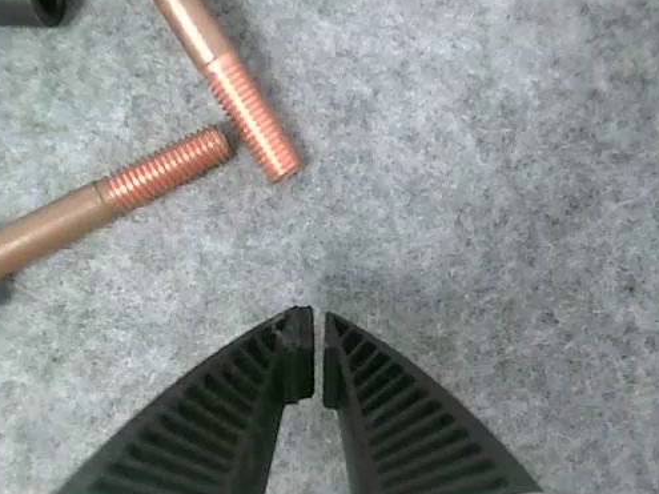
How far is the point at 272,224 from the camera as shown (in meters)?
0.142

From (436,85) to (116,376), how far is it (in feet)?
0.330

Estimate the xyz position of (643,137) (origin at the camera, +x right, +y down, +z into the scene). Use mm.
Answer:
(75, -26, 141)

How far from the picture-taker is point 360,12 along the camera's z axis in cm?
14.4

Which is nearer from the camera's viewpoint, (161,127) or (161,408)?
(161,408)

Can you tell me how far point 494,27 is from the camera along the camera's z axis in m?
0.143

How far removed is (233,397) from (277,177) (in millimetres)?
53

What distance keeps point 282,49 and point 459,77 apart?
4.3 centimetres

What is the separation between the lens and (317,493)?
13.7cm

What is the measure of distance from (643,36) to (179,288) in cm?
12.7

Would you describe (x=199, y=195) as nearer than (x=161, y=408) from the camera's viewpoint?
No

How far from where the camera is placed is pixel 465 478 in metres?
0.086

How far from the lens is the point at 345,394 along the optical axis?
0.108m

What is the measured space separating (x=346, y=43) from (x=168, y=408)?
0.093 m

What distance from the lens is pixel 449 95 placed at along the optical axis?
0.142m

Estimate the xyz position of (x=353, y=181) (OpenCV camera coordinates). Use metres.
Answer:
(0.006, -0.016, 0.142)

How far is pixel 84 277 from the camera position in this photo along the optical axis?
0.467ft

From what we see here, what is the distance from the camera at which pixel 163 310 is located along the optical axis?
14.1cm

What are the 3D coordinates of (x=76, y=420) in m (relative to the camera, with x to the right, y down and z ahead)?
(-0.057, 0.039, 0.140)

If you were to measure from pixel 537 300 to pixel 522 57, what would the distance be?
5.8cm
